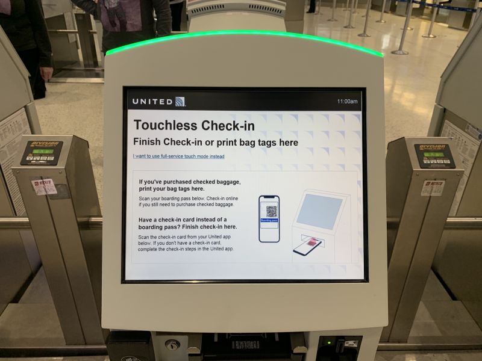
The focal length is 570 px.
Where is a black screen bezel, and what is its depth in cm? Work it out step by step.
Location: (245, 281)
Endpoints: (122, 167), (366, 209)
Size in the image = √((366 - 122)² + (209 - 167)²) = 248 px
Real size ≈ 37.9 cm
Distance = focal length × real size / size in the image = 570 × 37.9 / 248 = 87.1 cm
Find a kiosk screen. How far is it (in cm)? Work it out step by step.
Location: (243, 185)
Endpoints: (124, 185), (364, 186)
Size in the image = √((364 - 124)² + (186 - 185)²) = 240 px
Real size ≈ 37.3 cm
Distance = focal length × real size / size in the image = 570 × 37.3 / 240 = 88.6 cm
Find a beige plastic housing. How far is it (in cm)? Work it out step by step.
Location: (244, 298)
Endpoints: (237, 35), (251, 331)
Size in the image = √((251 - 237)² + (331 - 35)²) = 296 px
Real size ≈ 45.6 cm
Distance = focal length × real size / size in the image = 570 × 45.6 / 296 = 87.8 cm
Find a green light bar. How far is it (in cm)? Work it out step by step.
Location: (243, 32)
Endpoints: (108, 52), (382, 54)
Size in the image = √((382 - 108)² + (54 - 52)²) = 274 px
Real size ≈ 41.3 cm
Distance = focal length × real size / size in the image = 570 × 41.3 / 274 = 85.9 cm
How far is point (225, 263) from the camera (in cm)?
88.0
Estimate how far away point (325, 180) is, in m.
0.876
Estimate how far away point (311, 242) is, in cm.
88.1
